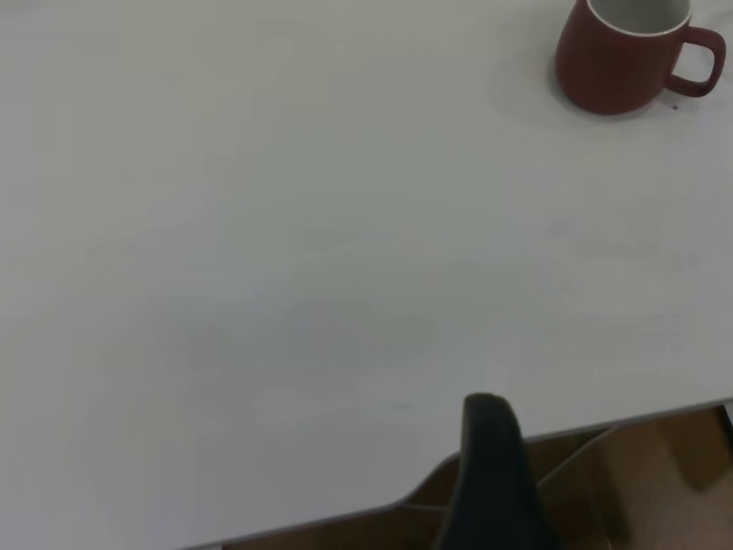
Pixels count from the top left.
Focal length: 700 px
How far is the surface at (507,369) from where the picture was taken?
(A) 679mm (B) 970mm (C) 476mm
(C) 476mm
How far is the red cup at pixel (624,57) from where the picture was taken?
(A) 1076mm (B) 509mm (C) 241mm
(B) 509mm
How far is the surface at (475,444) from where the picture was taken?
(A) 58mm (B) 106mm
(B) 106mm
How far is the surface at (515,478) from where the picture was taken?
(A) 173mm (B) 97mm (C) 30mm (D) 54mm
(B) 97mm
